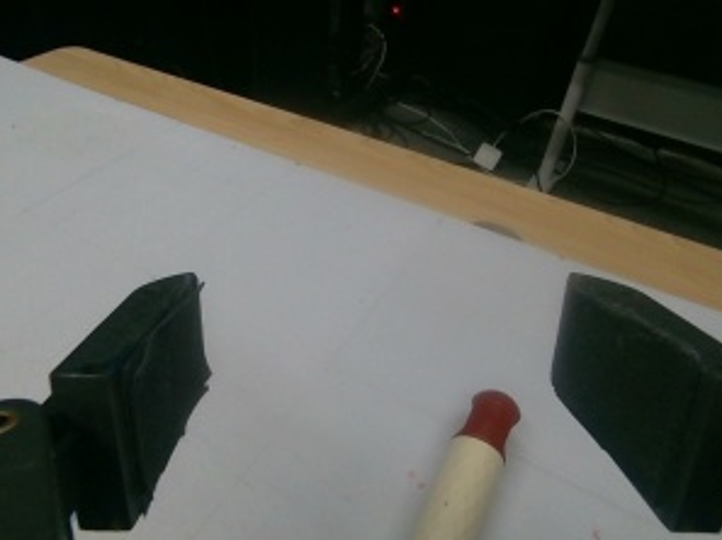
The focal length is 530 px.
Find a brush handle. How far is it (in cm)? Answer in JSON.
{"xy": [450, 521], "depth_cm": 19.1}
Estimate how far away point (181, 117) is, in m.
0.484
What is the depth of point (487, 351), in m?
0.276
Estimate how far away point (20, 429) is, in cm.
6.2
